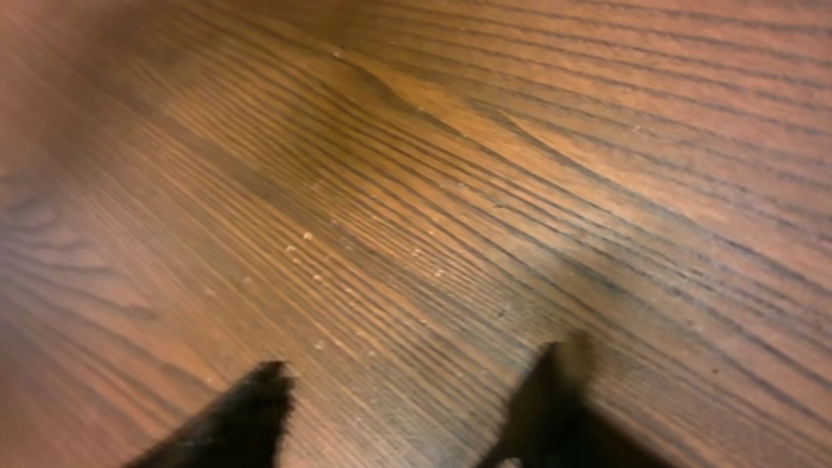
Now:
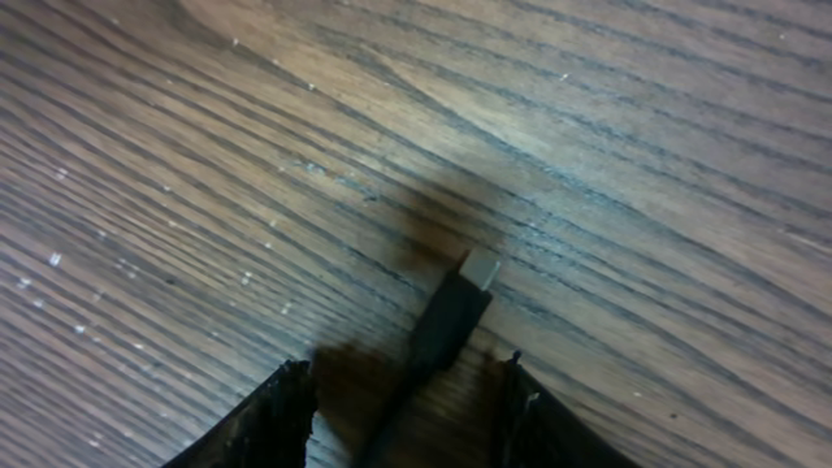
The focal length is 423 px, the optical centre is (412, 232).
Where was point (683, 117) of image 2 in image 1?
[729, 154]
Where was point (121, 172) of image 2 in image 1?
[348, 186]
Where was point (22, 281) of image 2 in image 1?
[289, 247]
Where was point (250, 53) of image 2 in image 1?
[428, 116]
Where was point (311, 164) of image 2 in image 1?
[461, 183]
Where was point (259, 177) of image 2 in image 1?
[428, 191]
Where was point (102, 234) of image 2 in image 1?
[334, 222]
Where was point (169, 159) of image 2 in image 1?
[376, 179]
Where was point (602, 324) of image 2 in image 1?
[659, 298]
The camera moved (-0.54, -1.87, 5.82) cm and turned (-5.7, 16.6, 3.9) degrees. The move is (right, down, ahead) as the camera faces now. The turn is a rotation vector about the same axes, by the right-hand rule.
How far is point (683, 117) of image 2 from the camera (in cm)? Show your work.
In image 1: (729, 154)
Lens distortion: small
With the camera's turn undone = (729, 154) rotated by (5.7, -16.6, -3.9) degrees = (567, 109)
Disparity in x = 567 - 683 = -116 px
Pixels from centre = 567 - 412 = 155 px
Depth = (focal length · move right - pixels from centre · move ahead) / disparity = (423 · (-0.54) - 155 · 5.82) / (-116) = (-228.42 - 902.1) / (-116) = -1130.52 / (-116) = 9.7 cm
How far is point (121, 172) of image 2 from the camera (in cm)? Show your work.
In image 1: (348, 186)
Lens distortion: small
With the camera's turn undone = (348, 186) rotated by (5.7, -16.6, -3.9) degrees = (206, 146)
Disparity in x = 206 - 121 = 85 px
Pixels from centre = 206 - 412 = -206 px
Depth = (focal length · move right - pixels from centre · move ahead) / disparity = (423 · (-0.54) - (-206) · 5.82) / 85 = (-228.42 - (-1198.92)) / 85 = 970.5 / 85 = 11.4 cm
